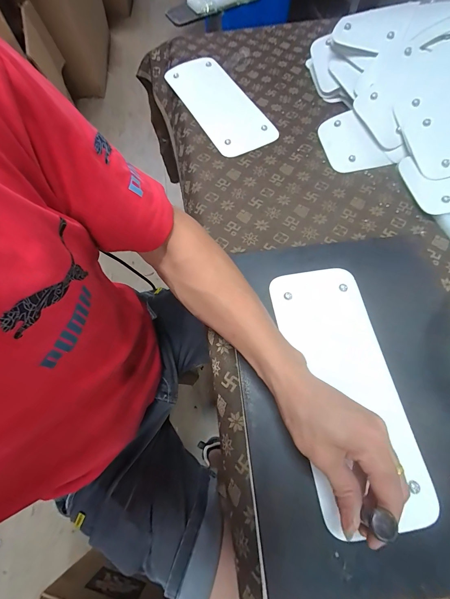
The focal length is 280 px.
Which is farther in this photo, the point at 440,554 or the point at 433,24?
the point at 433,24

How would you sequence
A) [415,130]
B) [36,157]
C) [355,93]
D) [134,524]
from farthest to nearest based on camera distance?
[355,93] → [415,130] → [134,524] → [36,157]

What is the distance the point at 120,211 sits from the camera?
261mm

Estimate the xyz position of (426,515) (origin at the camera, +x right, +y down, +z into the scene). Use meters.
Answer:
(0.205, 0.220, 0.285)

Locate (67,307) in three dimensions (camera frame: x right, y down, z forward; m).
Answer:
(-0.132, 0.007, 0.234)

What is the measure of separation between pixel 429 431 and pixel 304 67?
2.327ft

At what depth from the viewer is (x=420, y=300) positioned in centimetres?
38.3

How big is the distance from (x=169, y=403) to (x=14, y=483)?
0.270 meters

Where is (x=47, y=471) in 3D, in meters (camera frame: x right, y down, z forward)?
(-0.172, 0.167, 0.272)

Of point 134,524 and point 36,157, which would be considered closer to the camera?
point 36,157

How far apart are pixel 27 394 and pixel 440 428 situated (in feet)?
1.387

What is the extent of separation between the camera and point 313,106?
555mm

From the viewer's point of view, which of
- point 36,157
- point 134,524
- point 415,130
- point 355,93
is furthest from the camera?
point 355,93

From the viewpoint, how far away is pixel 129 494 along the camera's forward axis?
416mm

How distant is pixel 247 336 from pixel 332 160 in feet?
1.268

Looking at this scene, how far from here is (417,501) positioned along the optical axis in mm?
289

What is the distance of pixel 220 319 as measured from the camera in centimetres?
31.1

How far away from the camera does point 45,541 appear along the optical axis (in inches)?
34.94

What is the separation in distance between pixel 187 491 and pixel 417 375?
0.362 metres

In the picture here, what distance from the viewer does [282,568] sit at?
0.893 feet

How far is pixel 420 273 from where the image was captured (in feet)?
1.307

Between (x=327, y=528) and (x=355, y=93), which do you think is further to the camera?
(x=355, y=93)

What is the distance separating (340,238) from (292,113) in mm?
295
